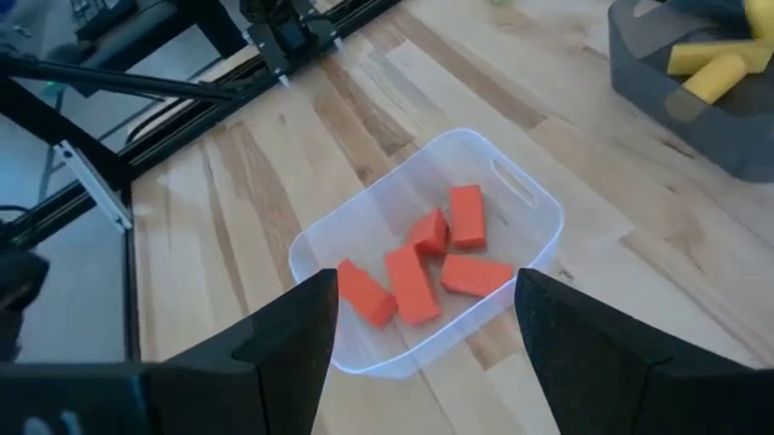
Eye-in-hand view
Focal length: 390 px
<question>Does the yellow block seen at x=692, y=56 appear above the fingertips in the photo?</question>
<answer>Yes.</answer>
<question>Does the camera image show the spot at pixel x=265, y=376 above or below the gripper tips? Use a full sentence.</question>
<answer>The spot at pixel x=265, y=376 appears below the gripper tips in the camera image.</answer>
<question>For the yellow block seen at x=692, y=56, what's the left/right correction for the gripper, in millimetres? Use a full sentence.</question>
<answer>The TCP must translate sideways to align with the yellow block seen at x=692, y=56, by 271 millimetres to the right.</answer>
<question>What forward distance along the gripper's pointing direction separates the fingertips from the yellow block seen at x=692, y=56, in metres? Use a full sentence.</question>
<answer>To be level with the yellow block seen at x=692, y=56, the gripper must still advance 0.301 metres.</answer>
